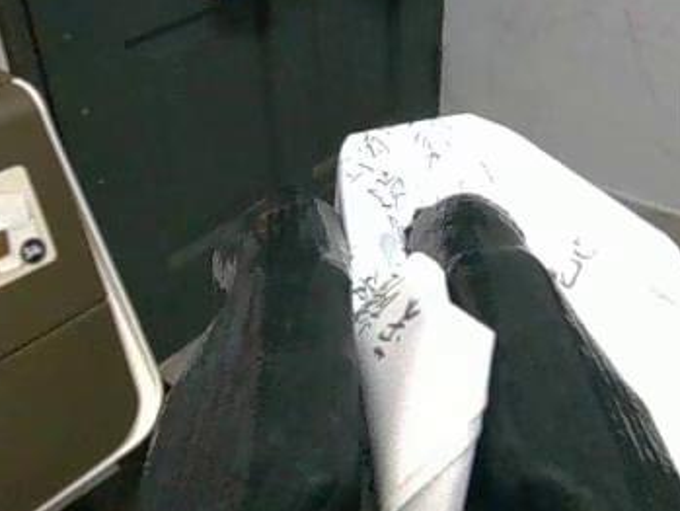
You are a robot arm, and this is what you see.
**Question:** Give me the depth of the spot at (497, 301).
**Answer:** The depth is 7.0 centimeters.

**Question:** Give me the depth of the spot at (14, 494).
**Answer:** The depth is 39.7 centimeters.

**Question:** Give me the depth of the spot at (191, 383).
**Answer:** The depth is 6.5 centimeters.

